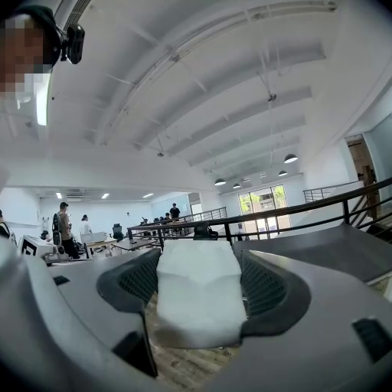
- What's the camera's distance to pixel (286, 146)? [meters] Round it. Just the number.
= 4.67
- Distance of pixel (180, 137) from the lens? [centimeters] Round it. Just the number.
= 413
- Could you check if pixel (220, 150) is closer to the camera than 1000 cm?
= yes
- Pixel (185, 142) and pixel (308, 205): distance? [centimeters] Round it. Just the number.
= 448
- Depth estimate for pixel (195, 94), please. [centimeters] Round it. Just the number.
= 229
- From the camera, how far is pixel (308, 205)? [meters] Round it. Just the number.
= 0.96
